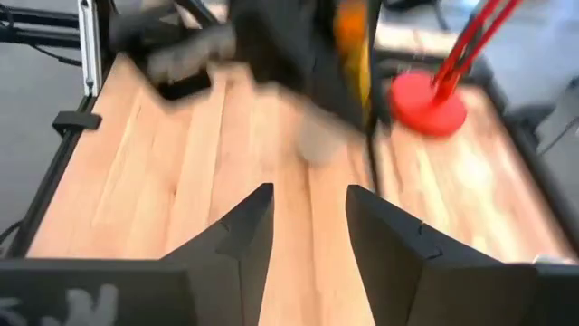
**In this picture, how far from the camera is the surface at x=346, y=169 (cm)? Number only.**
45.2

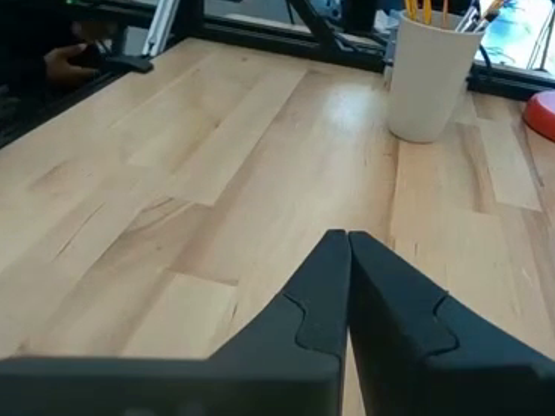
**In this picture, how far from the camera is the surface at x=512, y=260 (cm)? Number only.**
36.2

